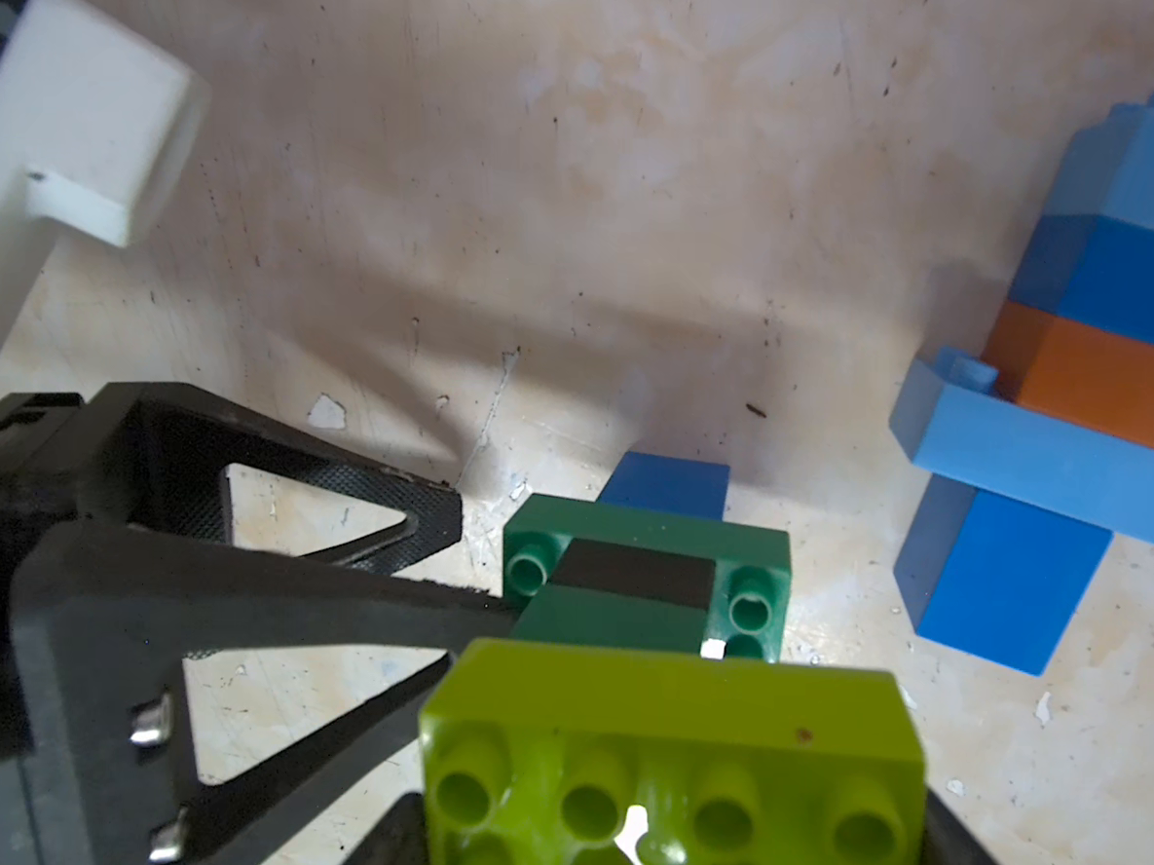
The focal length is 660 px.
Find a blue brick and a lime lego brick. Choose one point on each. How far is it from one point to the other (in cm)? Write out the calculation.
Blue brick: at (994, 568), depth ~ 15.6 cm
Lime lego brick: at (767, 763), depth ~ 7.9 cm
Difference across the image ~ 6.8 cm
Depth difference = 15.6 - 7.9 = 7.7 cm
Total distance = sqrt(difference across the image**2 + depth difference**2) = sqrt(6.8**2 + 7.7**2) = 10.3 cm
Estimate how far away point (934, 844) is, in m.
0.080
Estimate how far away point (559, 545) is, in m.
0.142
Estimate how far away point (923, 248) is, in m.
0.168
